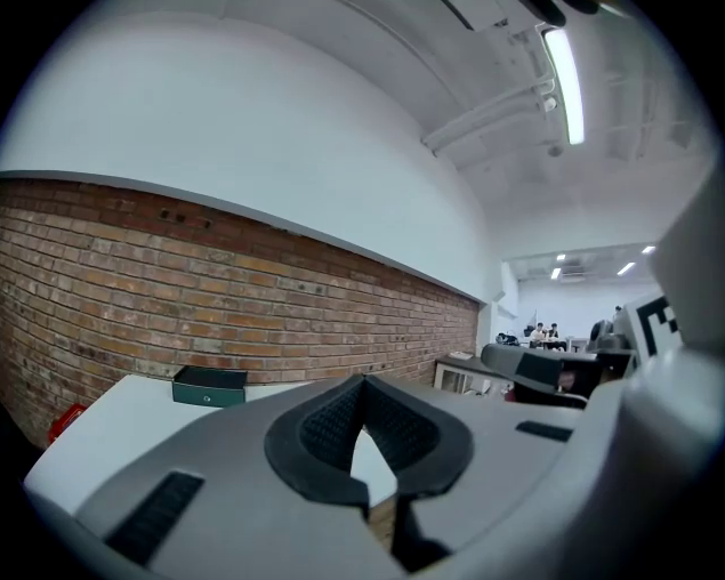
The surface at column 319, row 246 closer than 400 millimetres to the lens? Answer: Nope.
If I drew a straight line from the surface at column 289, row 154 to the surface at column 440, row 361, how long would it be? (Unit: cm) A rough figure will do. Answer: I'd say 182 centimetres.
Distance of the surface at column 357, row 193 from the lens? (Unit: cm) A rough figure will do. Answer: It's roughly 83 centimetres from the lens.
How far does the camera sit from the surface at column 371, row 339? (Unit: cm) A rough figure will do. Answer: I'd estimate 101 centimetres.
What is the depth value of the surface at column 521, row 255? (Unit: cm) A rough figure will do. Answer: 211 centimetres from the camera.
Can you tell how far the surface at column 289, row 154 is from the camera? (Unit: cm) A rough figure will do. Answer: The surface at column 289, row 154 sits about 61 centimetres away.
